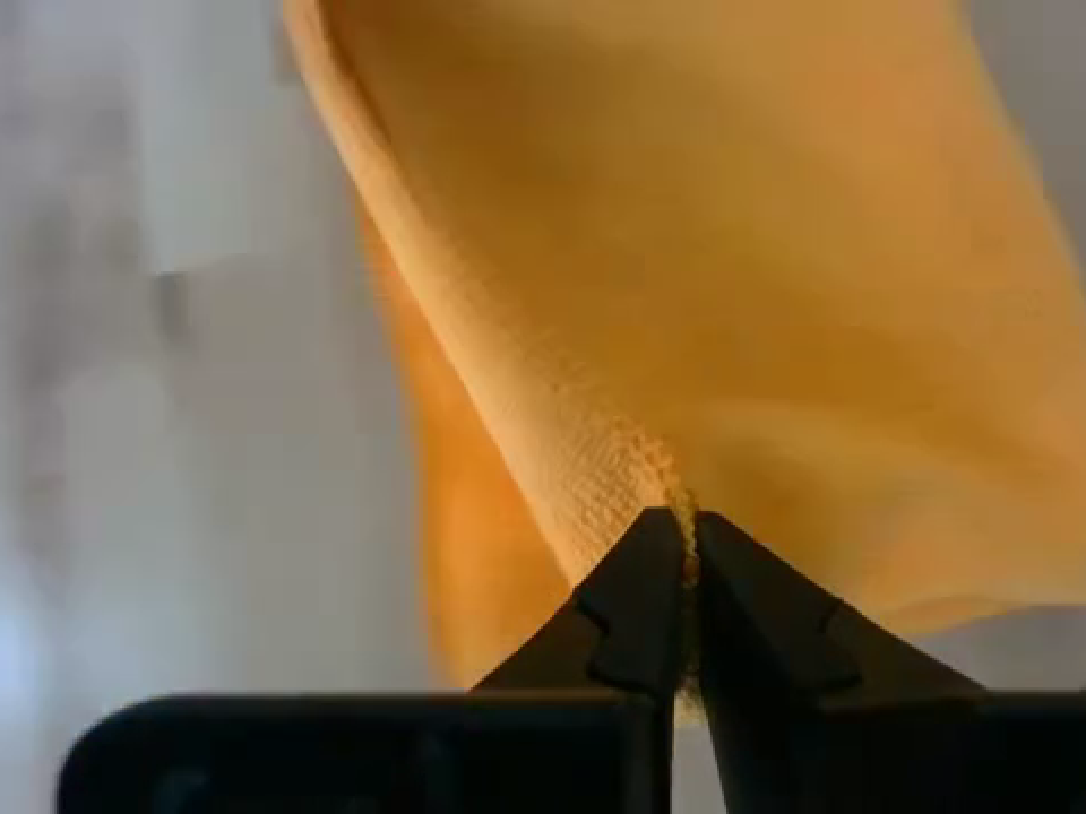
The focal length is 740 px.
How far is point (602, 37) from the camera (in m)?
0.17
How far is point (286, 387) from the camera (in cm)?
18.5
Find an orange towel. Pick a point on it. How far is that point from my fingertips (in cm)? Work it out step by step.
Where the fingertips would meet: at (683, 541), depth ≈ 11.0 cm
Orange towel: at (727, 267), depth ≈ 16.1 cm
Ahead = object depth - fingertip depth = 16.1 - 11.0 = 5.1 cm
Right of the fingertips ≈ 1.5 cm
Down from the fingertips ≈ -5.1 cm
Straight-line distance = √(ahead² + right² + down²) = √(5.1² + 1.5² + (-5.1)²) = 7.4 cm
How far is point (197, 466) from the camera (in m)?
0.19
